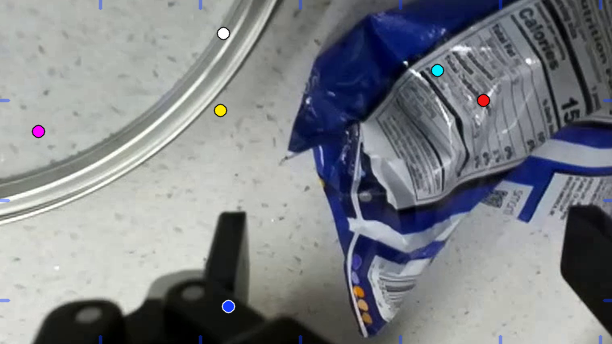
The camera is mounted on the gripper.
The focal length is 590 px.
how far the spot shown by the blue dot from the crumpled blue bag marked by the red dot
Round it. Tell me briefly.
It's about 12 centimeters.

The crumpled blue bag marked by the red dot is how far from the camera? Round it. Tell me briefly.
20 centimeters.

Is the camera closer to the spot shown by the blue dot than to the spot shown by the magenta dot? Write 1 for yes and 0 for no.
1

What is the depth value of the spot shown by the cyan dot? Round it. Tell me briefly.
It's roughly 20 centimeters from the lens.

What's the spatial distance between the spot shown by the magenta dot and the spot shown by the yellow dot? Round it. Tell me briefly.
It's about 7 centimeters.

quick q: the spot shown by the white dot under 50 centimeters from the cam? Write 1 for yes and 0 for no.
1

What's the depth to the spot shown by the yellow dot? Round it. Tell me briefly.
I'd say 22 centimeters.

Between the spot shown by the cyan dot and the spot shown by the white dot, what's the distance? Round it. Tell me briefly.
Looks like 8 centimeters.

